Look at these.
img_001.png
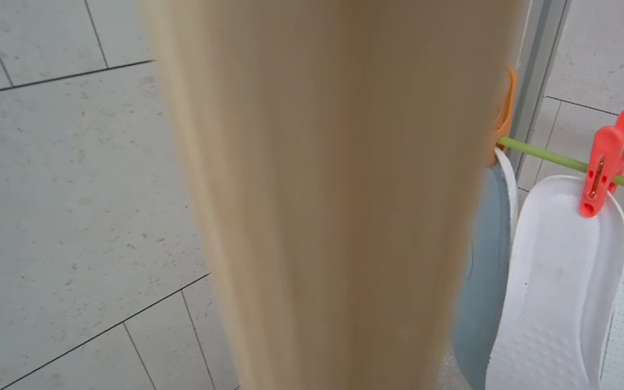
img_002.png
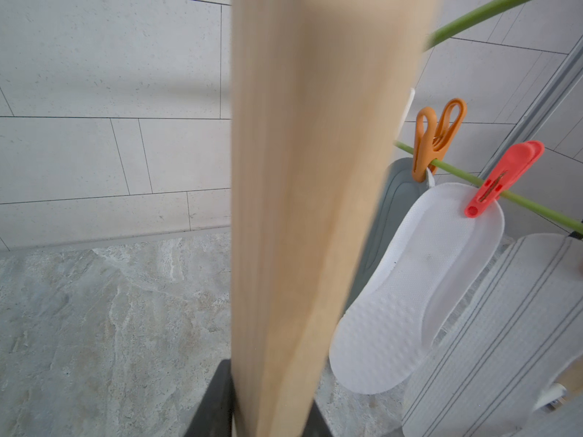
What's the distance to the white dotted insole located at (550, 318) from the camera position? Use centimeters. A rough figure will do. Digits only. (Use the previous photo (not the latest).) 22
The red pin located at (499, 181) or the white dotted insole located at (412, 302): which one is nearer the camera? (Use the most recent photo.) red pin
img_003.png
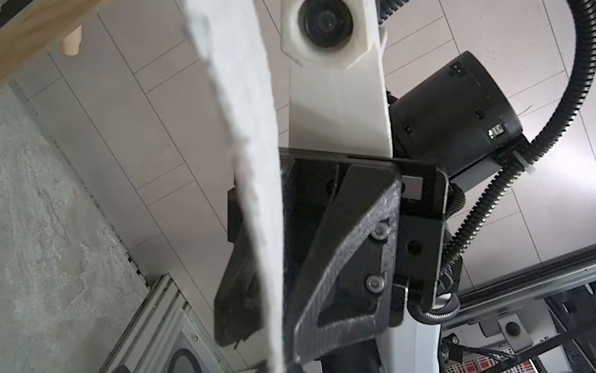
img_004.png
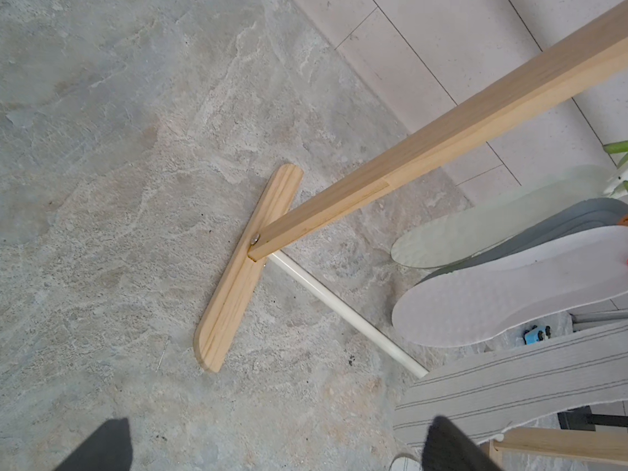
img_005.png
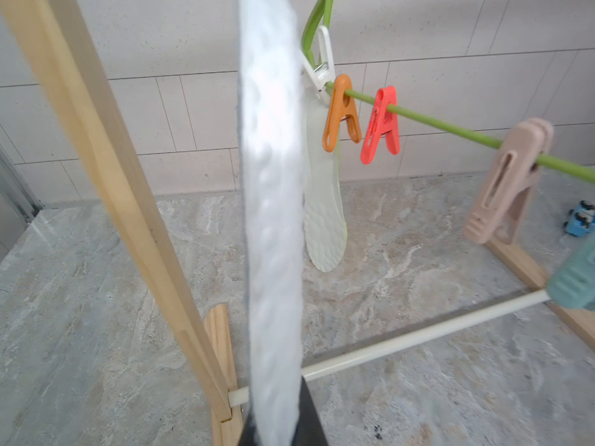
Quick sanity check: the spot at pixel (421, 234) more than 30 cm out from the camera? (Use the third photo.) Nope.
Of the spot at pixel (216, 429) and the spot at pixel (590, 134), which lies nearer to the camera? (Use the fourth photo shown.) spot at pixel (216, 429)
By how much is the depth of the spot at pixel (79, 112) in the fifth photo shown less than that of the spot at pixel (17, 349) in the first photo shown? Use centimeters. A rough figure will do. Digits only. 11
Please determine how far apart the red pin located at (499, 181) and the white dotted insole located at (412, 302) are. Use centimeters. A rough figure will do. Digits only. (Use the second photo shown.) 12
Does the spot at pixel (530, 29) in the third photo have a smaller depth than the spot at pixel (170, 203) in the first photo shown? Nope.
